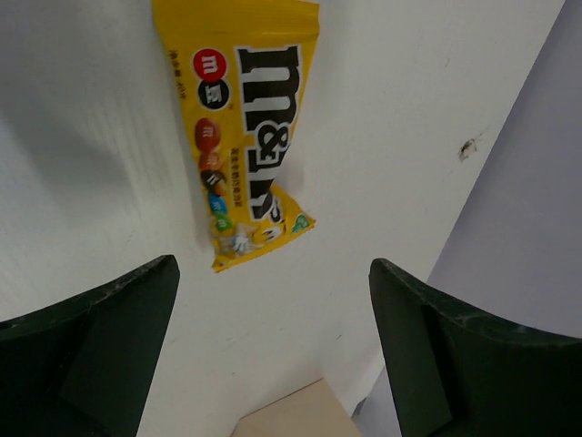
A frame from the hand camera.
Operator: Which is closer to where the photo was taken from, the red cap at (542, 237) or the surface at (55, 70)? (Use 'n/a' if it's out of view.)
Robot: n/a
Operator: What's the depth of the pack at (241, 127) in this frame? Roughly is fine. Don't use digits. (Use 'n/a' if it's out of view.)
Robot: Six inches.
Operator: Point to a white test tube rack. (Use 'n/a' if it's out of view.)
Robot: n/a
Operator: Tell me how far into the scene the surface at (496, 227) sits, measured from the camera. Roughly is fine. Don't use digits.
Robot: Sixteen inches.
